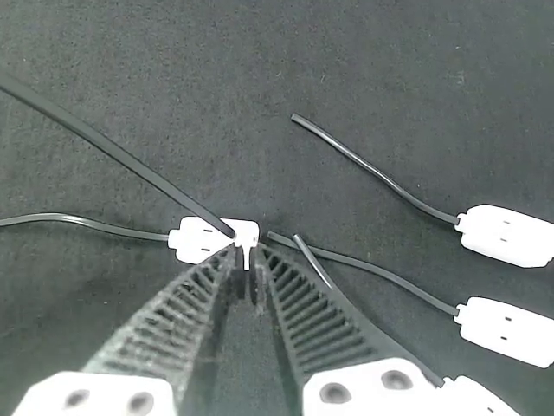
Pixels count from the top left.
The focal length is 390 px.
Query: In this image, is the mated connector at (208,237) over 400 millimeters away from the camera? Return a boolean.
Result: False
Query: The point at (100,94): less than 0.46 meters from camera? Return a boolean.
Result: True
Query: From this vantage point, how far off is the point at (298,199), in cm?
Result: 26.6
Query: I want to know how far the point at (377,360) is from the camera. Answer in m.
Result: 0.085
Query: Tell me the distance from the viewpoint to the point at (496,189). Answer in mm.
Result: 269
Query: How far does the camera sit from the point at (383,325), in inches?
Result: 9.9
